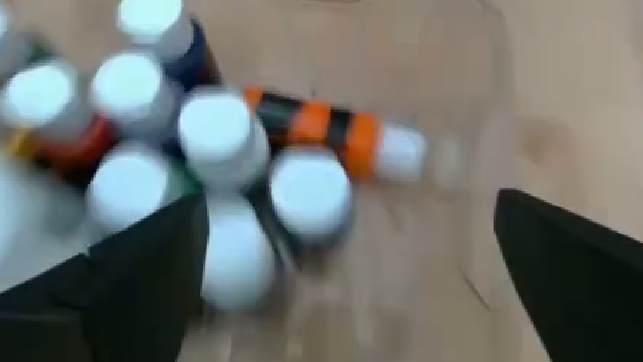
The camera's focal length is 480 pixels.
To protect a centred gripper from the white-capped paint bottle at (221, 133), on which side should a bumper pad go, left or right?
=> left
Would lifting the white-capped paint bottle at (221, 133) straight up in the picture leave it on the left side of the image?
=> yes
